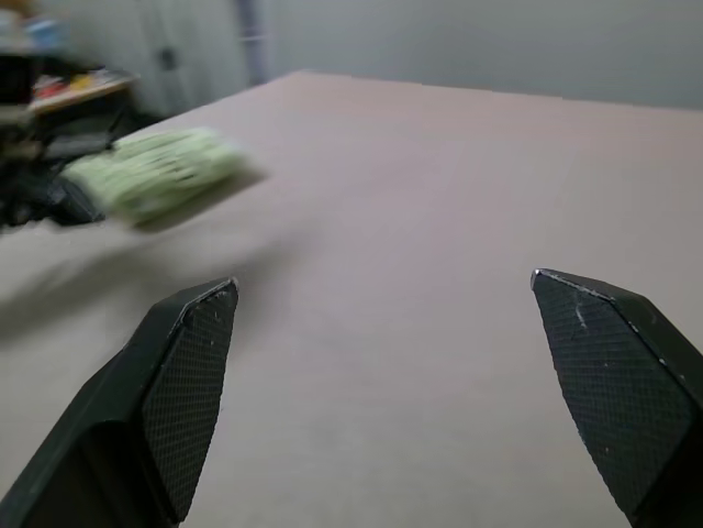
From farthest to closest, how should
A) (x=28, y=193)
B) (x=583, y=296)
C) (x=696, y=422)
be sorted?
(x=28, y=193), (x=583, y=296), (x=696, y=422)

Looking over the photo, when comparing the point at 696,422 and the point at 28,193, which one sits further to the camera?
the point at 28,193

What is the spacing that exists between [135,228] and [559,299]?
1.485 ft

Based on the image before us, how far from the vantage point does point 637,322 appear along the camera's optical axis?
0.229 feet

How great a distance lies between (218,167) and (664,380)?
46.7 centimetres

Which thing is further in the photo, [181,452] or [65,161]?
[65,161]

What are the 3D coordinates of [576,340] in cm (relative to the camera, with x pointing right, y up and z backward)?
(4.5, -1.5, -8.4)

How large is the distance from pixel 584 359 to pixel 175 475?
0.244 ft

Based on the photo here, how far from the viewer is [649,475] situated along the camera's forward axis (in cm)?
6.4

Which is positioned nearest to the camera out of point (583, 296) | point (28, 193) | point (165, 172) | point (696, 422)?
point (696, 422)

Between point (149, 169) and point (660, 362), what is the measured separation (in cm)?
47.3

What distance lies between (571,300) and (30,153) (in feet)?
1.041

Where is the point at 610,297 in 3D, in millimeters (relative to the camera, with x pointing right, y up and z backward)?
(47, -6, -76)

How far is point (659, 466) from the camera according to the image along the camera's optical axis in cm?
6.3

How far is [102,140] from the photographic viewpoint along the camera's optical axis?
323 millimetres

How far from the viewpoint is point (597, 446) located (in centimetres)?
7.7

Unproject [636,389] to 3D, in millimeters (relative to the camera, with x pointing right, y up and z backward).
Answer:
(46, -20, -68)

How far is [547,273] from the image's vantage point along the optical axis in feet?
0.319

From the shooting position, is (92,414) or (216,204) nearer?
(92,414)

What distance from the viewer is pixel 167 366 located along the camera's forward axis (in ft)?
0.215

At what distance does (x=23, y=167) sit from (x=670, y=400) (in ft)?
1.091

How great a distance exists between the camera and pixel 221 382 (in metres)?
0.088

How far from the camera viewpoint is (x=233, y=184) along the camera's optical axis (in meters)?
0.518
